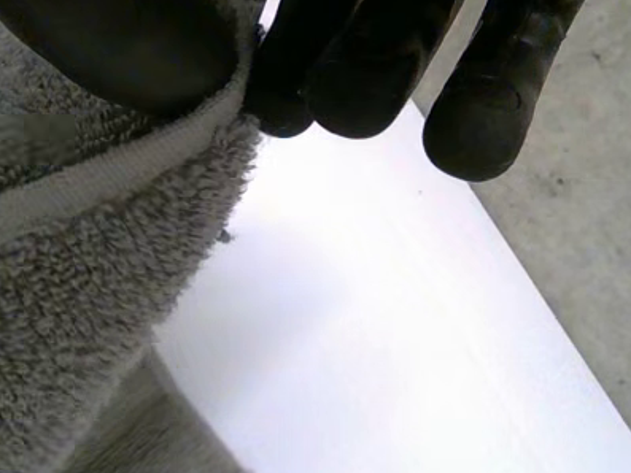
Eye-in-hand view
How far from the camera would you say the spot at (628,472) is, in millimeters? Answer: 588 millimeters.
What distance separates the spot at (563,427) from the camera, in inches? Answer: 21.9 inches.
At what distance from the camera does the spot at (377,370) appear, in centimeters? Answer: 44.8 centimeters.
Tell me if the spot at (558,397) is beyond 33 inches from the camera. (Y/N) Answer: N.
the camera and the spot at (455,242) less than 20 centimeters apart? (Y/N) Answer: N.
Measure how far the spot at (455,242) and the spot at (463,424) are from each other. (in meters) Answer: 0.175 meters.
